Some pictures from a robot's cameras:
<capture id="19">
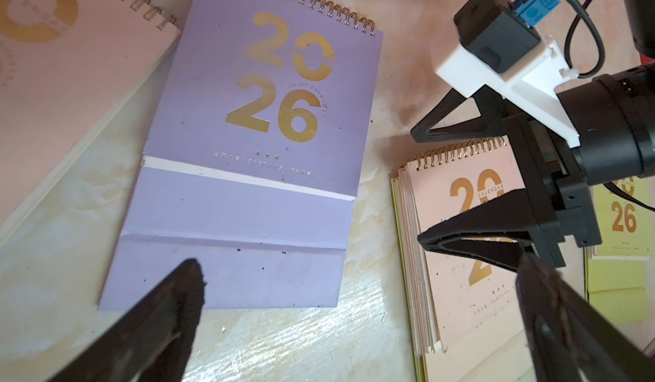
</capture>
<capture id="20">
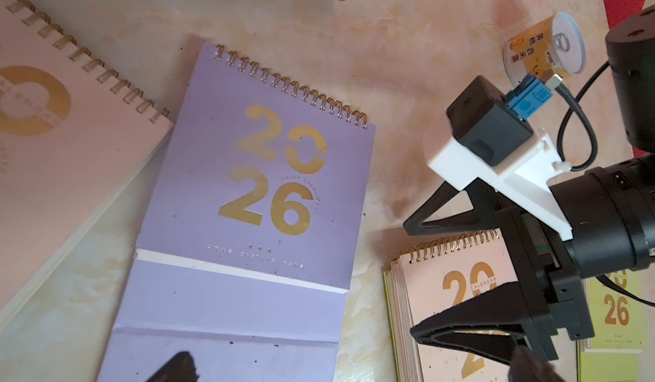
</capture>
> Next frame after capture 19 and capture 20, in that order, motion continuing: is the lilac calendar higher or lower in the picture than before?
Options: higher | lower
lower
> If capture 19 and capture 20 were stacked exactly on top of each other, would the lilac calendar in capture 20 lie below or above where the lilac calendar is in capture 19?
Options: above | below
below
